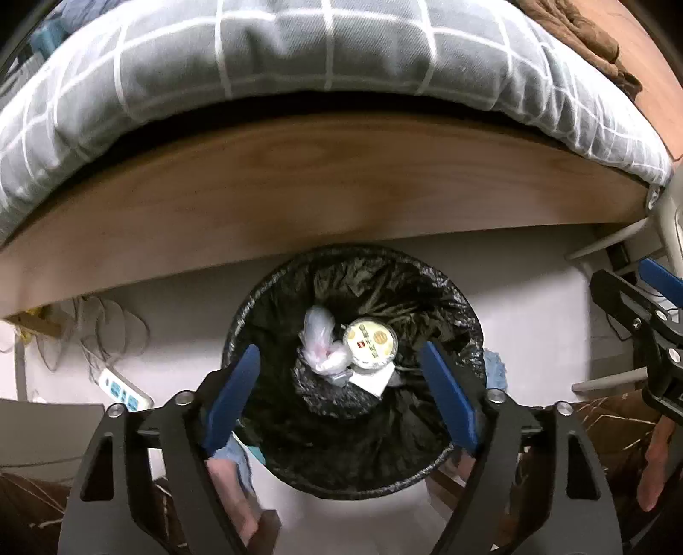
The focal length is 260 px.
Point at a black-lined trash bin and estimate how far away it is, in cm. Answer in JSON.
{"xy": [354, 465], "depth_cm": 25.5}
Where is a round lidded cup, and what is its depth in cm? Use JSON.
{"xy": [370, 343], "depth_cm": 39.5}
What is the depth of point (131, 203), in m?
0.147
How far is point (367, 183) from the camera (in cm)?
19.8
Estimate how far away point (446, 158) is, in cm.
17.9
